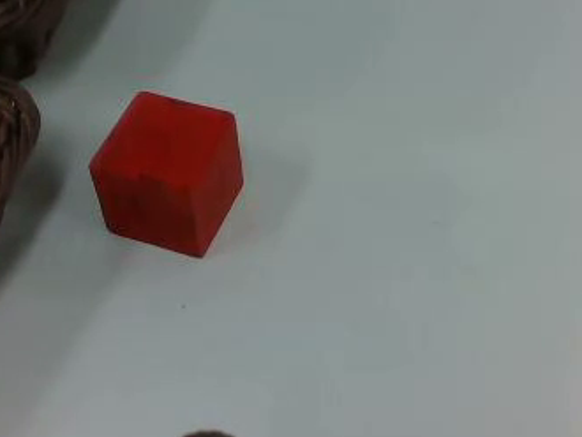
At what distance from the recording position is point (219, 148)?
47.0cm

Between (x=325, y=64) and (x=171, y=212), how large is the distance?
0.144 metres

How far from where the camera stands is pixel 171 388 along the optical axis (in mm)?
445

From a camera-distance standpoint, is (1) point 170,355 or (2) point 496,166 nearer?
(1) point 170,355

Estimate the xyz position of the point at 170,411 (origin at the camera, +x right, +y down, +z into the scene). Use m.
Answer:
(-0.049, 0.079, 0.438)

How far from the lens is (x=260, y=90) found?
0.555 metres

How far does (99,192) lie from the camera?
0.476 metres

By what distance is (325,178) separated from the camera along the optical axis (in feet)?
1.687

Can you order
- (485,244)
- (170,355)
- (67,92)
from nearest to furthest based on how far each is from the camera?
(170,355) → (485,244) → (67,92)

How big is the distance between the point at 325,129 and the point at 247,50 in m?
0.073

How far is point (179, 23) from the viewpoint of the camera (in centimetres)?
59.1

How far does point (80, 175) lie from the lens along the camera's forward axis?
1.715 ft

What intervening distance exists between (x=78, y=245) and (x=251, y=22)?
0.561 ft

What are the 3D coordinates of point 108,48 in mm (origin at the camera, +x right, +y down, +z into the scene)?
(-99, -92, 581)

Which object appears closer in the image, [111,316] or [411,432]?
[411,432]

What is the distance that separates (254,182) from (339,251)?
59 mm

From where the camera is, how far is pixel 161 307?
47.1 centimetres

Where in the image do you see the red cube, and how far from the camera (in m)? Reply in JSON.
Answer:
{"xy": [170, 171], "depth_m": 0.456}
